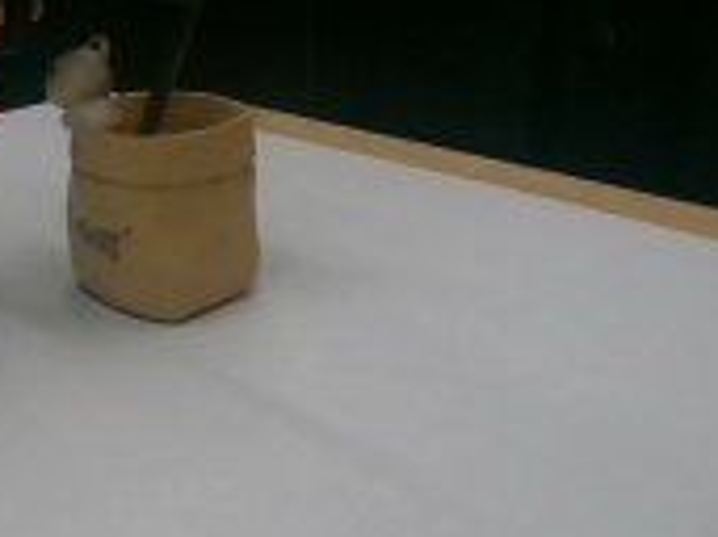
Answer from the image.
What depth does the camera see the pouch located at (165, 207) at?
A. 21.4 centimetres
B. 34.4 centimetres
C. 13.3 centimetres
B
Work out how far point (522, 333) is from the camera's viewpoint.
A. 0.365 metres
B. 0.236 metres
A
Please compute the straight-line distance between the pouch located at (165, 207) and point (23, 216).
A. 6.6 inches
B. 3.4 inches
A
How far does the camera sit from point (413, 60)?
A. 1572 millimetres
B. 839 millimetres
A
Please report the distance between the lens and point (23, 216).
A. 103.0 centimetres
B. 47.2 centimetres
B
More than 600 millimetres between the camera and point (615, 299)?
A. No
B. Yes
A
